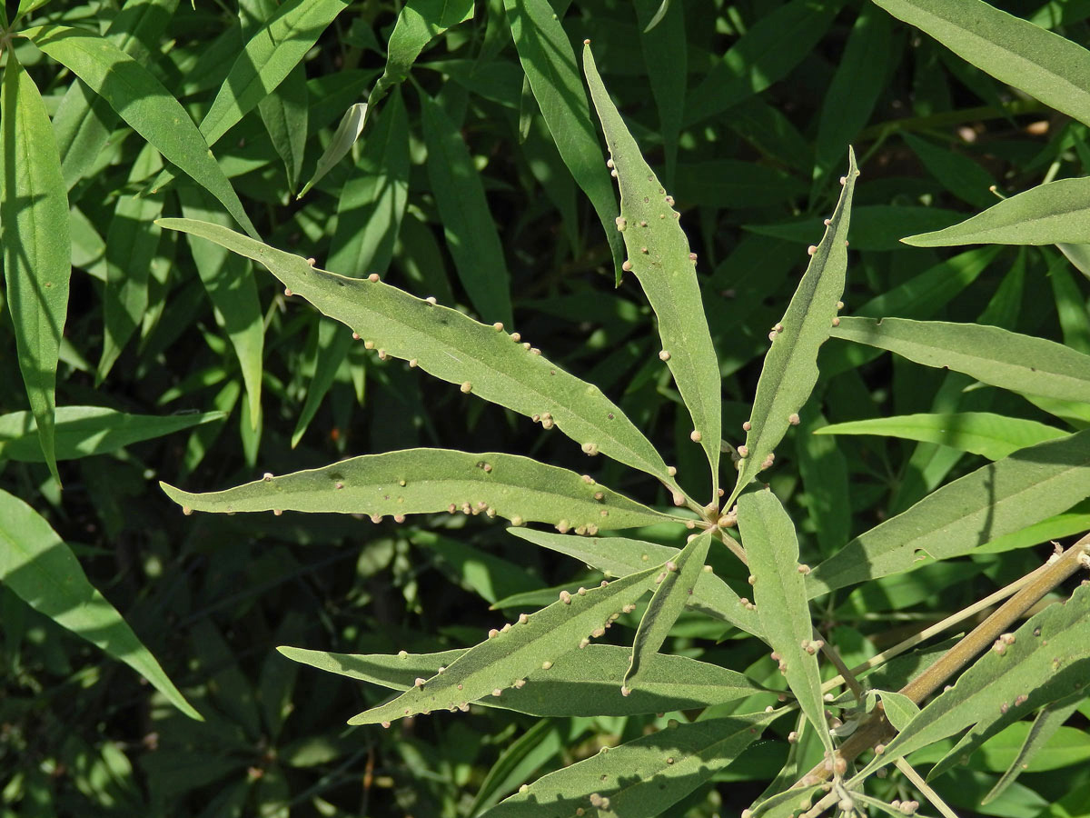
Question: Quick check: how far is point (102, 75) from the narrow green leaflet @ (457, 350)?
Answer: Estimated: 8 cm.

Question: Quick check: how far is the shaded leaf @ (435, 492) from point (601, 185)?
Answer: Estimated: 7 cm.

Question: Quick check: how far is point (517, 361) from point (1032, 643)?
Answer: Estimated: 8 cm.

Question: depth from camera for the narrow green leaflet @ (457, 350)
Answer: Somewhere near 22 cm.

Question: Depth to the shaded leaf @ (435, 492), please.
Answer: 22 cm.

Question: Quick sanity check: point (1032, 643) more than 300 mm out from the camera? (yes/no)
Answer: no

